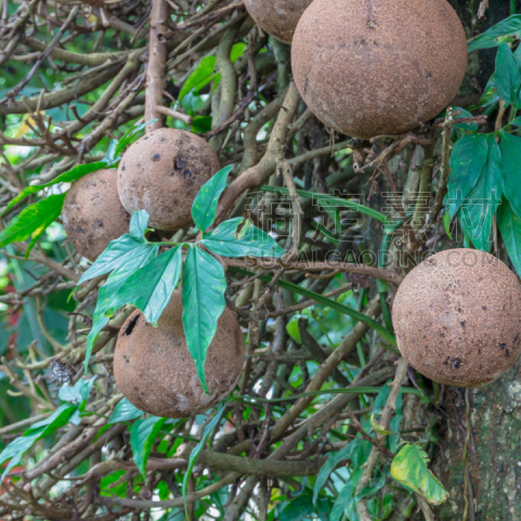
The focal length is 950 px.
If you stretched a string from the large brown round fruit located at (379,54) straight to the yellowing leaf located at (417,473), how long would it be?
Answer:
48.0 cm.
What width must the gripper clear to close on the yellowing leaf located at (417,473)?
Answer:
3.7 cm.
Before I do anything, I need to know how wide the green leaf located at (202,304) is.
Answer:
4.4 cm.
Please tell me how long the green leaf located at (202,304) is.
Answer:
14.0 cm.
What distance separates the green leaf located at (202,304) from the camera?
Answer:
95.4 cm.
